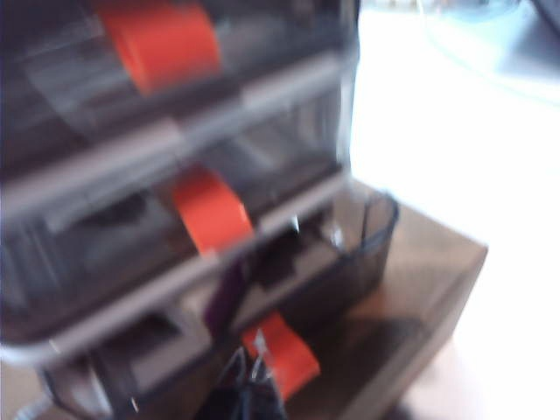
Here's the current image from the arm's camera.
Say the depth of point 512,38. (Unit: centimetres) Answer in JSON.
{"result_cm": 51.0}
How far from point 489,62 is point 340,357 in centimetres? Answer in JSON.
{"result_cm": 45.1}
Range to point 496,354 in centimetres? Answer in JSON.
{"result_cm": 23.4}
